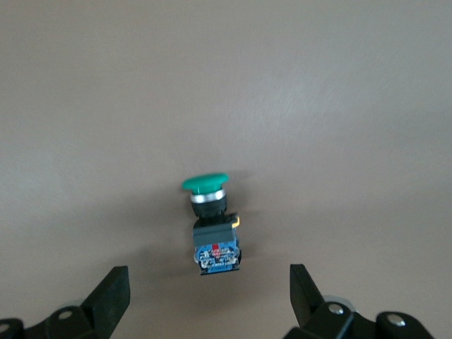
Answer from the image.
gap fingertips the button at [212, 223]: 6 centimeters
